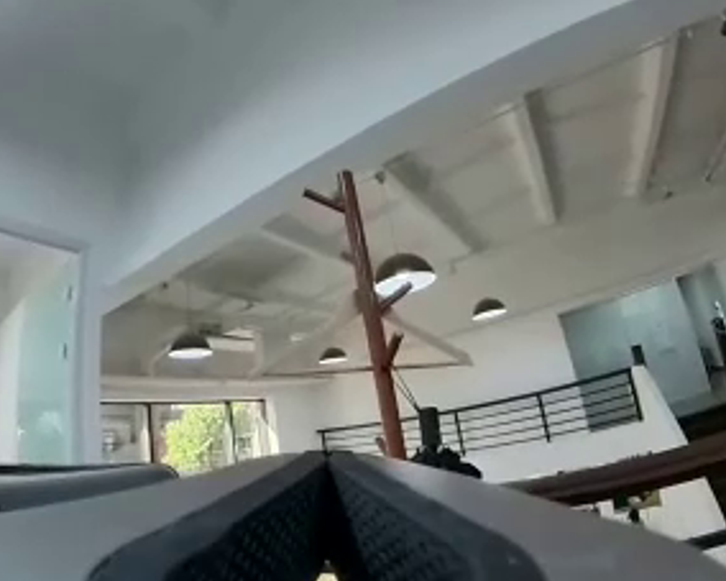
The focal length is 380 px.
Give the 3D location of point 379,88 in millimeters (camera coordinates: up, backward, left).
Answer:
(877, -1551, -83)

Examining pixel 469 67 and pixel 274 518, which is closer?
pixel 274 518

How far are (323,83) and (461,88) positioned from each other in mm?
729

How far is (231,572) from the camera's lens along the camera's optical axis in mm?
66

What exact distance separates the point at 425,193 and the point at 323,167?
349.0 cm

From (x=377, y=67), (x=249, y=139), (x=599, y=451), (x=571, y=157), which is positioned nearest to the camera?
(x=377, y=67)

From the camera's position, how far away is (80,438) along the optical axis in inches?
80.24

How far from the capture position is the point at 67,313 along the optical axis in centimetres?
228.2

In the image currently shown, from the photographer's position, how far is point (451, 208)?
216.32 inches

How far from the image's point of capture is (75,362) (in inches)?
84.55

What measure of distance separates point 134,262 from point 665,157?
6.66 metres

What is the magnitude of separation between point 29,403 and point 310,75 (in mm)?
3194

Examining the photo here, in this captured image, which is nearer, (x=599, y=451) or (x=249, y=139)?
(x=249, y=139)

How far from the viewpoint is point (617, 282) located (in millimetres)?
5877

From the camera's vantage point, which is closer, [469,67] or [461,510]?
[461,510]

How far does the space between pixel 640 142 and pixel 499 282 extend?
327.5cm

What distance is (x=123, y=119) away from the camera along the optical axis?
2899 mm

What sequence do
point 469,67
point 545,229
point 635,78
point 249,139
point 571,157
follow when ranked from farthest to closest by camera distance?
1. point 545,229
2. point 571,157
3. point 635,78
4. point 249,139
5. point 469,67

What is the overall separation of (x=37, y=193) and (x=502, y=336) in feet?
23.68

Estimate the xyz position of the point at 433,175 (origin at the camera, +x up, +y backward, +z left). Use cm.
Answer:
(143.8, -470.4, -89.9)

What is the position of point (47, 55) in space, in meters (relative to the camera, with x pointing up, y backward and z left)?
(1.749, -2.037, 2.350)

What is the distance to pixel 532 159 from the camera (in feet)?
15.28

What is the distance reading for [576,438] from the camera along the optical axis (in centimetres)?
603.7
